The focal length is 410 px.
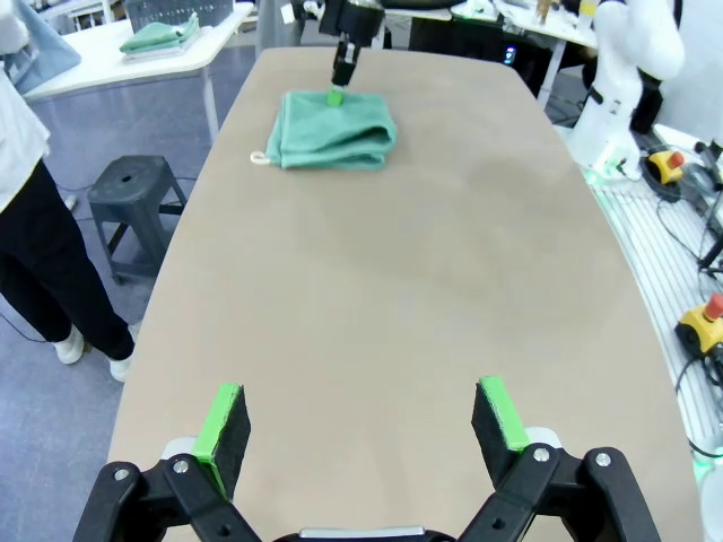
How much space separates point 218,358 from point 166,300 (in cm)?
9.7

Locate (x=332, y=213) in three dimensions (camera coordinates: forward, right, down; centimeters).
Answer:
(50.2, -3.4, -8.0)

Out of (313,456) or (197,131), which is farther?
(197,131)

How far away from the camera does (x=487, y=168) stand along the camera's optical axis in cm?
58.4

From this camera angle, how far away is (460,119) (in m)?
0.67

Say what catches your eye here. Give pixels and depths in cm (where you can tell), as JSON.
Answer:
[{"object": "folded green cloth", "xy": [159, 33], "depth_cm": 81.7}, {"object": "dark mesh container", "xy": [159, 10]}, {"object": "red stop button", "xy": [710, 311], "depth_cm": 52.0}, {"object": "black stool", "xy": [136, 191], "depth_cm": 120.4}, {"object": "mint green towel", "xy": [333, 129], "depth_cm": 58.4}, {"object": "side table", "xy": [102, 62], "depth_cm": 85.4}]

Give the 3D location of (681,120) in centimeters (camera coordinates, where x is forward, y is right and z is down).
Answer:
(227.3, 246.4, -121.3)

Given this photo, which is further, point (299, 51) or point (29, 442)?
point (29, 442)

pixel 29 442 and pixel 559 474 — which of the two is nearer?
pixel 559 474

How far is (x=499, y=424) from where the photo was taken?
0.11 metres

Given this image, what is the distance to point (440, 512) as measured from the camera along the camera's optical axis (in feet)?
0.97

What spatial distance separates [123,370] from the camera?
1.21 metres

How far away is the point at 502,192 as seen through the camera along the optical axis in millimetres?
553

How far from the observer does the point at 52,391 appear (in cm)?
116.6

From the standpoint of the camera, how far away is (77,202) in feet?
5.77

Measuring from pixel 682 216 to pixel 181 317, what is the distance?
110.2 cm

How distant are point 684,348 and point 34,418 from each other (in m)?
1.89

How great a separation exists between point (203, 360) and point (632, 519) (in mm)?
372
